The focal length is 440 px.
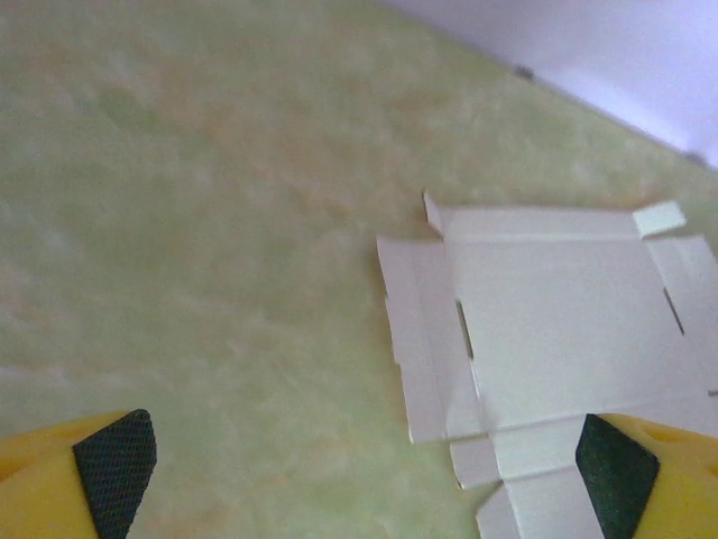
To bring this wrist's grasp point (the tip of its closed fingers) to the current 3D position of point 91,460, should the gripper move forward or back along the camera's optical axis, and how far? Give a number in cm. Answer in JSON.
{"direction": "back", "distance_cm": 2.2}

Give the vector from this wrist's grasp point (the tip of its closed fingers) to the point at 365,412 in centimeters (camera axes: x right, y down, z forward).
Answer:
(0.2, 5.2, 15.6)

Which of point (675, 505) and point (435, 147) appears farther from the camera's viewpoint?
point (435, 147)

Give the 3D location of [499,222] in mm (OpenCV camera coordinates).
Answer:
(107, -35, 335)

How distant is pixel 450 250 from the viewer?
31.2 centimetres

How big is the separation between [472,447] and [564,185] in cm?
23.5

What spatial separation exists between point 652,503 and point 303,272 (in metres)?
0.221

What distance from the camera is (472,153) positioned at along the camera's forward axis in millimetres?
357

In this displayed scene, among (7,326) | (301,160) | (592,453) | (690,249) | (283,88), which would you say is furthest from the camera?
(690,249)

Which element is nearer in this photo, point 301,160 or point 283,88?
point 301,160

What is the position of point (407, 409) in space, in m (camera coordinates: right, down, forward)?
(0.029, 0.082, 0.259)

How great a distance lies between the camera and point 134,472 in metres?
0.087

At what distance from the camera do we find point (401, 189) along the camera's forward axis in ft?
1.052

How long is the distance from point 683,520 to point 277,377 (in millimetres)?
204

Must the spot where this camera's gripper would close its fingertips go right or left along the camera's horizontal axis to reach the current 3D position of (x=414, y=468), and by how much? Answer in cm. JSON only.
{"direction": "right", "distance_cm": 3.0}

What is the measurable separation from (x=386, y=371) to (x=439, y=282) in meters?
0.073

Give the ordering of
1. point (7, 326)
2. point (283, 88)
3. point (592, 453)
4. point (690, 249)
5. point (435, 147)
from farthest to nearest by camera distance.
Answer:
point (690, 249)
point (435, 147)
point (283, 88)
point (7, 326)
point (592, 453)

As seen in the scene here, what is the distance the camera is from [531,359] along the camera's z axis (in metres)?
0.297

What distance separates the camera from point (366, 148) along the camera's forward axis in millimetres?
326

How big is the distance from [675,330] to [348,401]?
0.906ft

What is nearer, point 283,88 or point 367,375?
point 367,375

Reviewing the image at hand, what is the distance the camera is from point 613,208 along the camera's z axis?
0.381 meters

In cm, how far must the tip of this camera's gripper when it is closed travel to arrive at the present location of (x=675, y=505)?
5.5

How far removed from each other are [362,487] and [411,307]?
11.0cm

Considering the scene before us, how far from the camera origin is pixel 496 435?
0.882 feet

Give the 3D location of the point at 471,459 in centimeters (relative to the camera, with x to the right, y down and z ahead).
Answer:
(6.6, 11.2, 25.8)

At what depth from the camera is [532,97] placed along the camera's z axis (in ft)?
1.337
